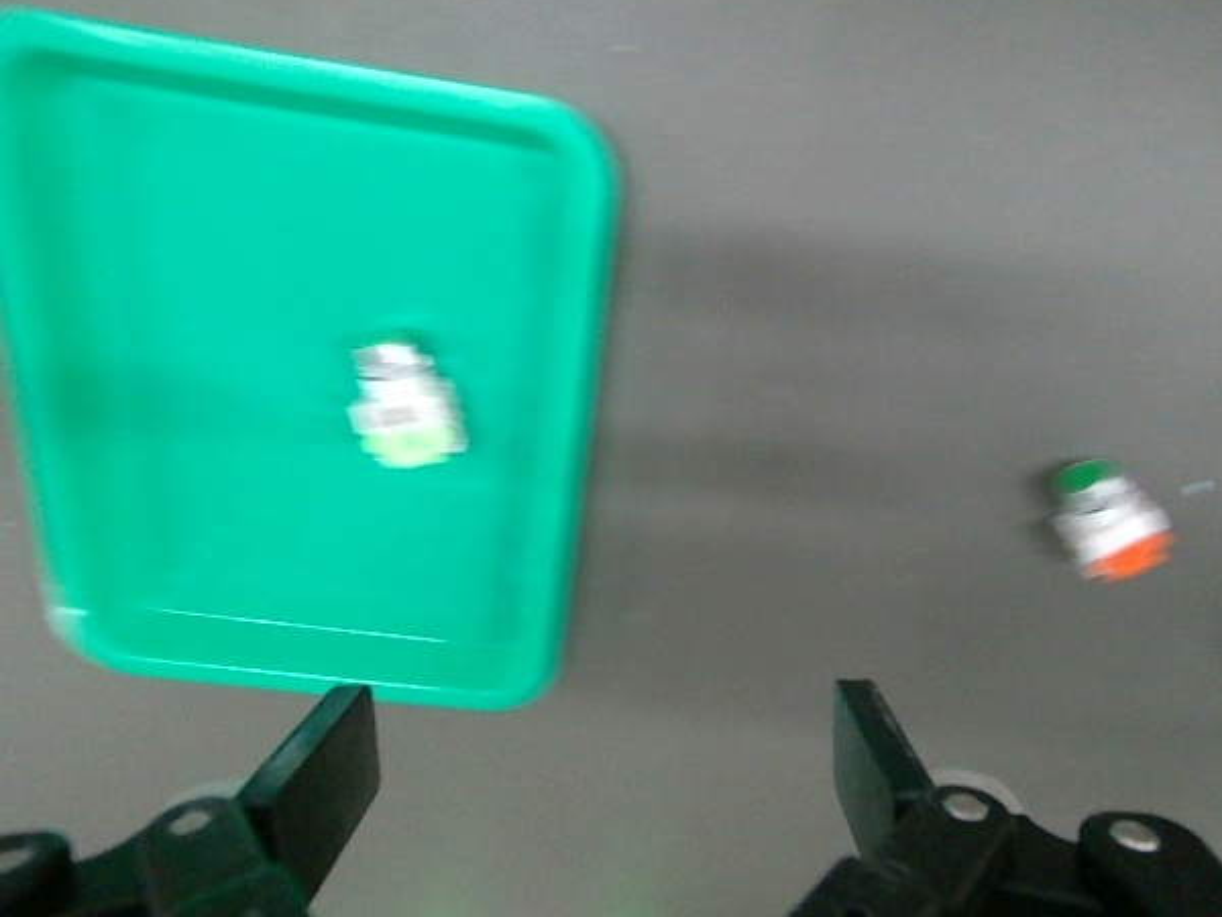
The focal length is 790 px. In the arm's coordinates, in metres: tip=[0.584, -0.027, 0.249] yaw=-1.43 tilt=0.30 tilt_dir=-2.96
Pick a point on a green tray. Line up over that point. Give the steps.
Green tray: pixel (229, 214)
Spot straight below the gripper: (630, 366)
Gap right in the image ≈ -0.184 m
Gap up in the image ≈ 0.080 m
Image right, in the arm's axes = (cos(yaw), sin(yaw)) = (cos(-1.43), sin(-1.43)) = (0.140, -0.990)
Image up, in the arm's axes = (-sin(yaw), cos(yaw)) = (0.990, 0.140)
Move = gap right × image right + gap up × image up = -0.184 × (0.140, -0.990) + 0.080 × (0.990, 0.140) = (0.053, 0.193) m
Target = tip + move = (0.584, -0.027) + (0.053, 0.193) = (0.637, 0.166) m
Distance to move = √(0.053² + 0.193²) = 0.200 m
Lined up before the move (within 0.02 m)? 0.200 ≥ 0.02, so no
